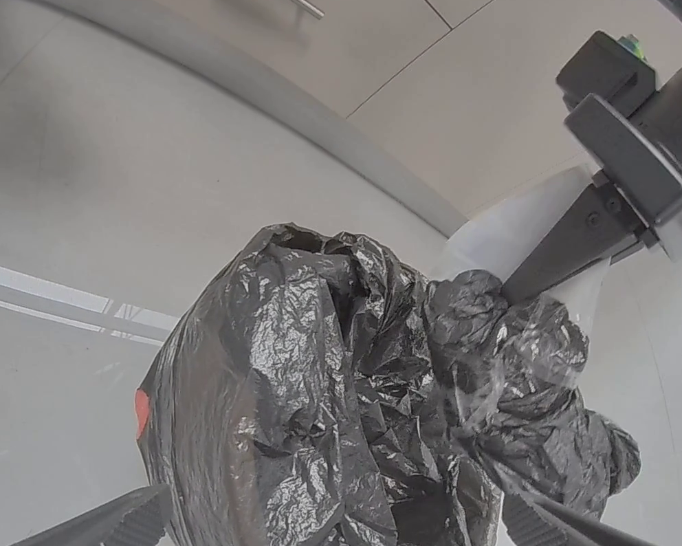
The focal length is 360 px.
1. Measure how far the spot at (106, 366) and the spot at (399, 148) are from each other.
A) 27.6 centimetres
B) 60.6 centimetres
B
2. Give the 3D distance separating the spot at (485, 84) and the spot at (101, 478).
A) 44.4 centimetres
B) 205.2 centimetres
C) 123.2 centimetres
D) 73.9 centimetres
D
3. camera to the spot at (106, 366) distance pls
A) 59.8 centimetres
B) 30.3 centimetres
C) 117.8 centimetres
B
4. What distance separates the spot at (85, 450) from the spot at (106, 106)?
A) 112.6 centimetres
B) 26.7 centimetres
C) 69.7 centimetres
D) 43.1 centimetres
D
